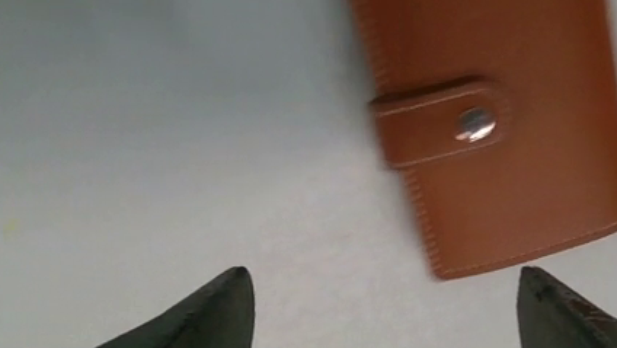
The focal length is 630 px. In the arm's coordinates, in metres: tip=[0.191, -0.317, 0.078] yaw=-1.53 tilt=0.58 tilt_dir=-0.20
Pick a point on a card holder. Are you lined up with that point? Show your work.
Card holder: pixel (479, 2)
Where the gripper would land: (355, 198)
Offset right in the image ~ 0.035 m
Offset up in the image ~ 0.064 m
Image right, in the arm's axes = (cos(yaw), sin(yaw)) = (cos(-1.53), sin(-1.53)) = (0.041, -0.999)
Image up, in the arm's axes = (-sin(yaw), cos(yaw)) = (0.999, 0.041)
Move = offset right * image right + offset up * image up = 0.035 * (0.041, -0.999) + 0.064 * (0.999, 0.041) = (0.065, -0.032) m
New position = tip + move = (0.191, -0.317) + (0.065, -0.032) = (0.256, -0.349) m
Length of the move = sqrt(0.065**2 + (-0.032)**2) = 0.072 m
Lined up (within 0.02 m)? 0.072 >= 0.02, so no
